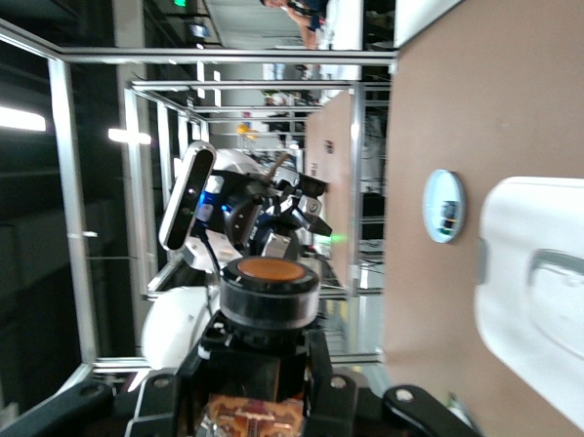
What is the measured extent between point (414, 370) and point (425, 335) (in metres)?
0.158

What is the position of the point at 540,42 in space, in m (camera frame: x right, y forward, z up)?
(0.403, 0.608, 0.286)

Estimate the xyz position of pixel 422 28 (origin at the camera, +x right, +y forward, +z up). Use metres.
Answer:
(0.371, 1.067, 0.541)

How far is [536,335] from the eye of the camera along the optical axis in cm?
41.4

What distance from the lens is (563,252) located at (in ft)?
1.214

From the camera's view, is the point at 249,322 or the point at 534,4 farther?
the point at 534,4

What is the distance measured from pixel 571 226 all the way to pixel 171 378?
389mm

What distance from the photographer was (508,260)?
1.505 feet

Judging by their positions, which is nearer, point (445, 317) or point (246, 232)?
point (246, 232)

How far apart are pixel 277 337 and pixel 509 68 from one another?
2.492 feet

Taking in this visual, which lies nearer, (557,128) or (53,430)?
(53,430)

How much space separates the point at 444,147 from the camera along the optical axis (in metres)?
0.946

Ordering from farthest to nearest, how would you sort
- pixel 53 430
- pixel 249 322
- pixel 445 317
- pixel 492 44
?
pixel 445 317
pixel 492 44
pixel 249 322
pixel 53 430

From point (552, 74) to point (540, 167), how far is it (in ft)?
0.473

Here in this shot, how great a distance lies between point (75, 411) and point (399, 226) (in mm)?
1248

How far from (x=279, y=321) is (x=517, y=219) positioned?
41.3cm

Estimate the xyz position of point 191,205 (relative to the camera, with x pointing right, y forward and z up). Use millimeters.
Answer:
(-91, 342, 12)

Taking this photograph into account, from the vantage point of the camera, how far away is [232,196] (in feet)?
1.239

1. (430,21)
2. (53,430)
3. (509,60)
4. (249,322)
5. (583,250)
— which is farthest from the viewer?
(430,21)

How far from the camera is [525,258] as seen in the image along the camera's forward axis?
16.77 inches

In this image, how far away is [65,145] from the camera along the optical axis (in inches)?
50.00

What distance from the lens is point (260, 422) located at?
0.128 m

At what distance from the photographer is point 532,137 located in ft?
2.068
